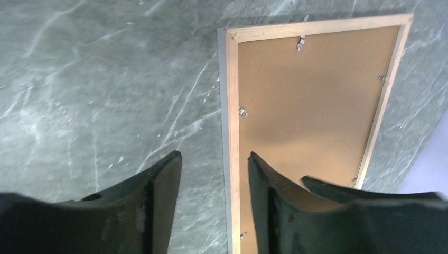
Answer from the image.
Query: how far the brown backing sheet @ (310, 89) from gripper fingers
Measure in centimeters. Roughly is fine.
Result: 25 centimeters, roughly.
